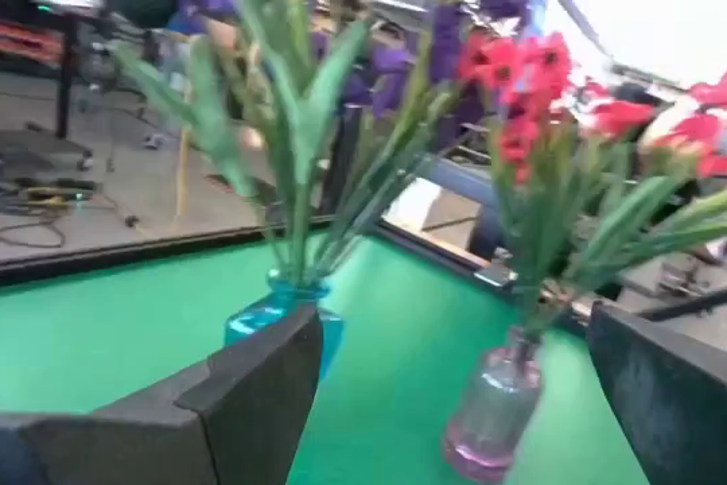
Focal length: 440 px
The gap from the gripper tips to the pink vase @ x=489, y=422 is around 28.4cm.
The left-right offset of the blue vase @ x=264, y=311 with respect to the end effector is 12.4cm left.
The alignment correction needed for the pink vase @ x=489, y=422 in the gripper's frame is 4.6cm right and 20.3cm down.
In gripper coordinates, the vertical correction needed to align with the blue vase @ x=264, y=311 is 9.7cm down.
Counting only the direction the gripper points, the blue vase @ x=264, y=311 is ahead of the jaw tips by 18.5cm.
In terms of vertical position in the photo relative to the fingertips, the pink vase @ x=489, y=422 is further down.
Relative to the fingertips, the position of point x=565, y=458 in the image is lower.
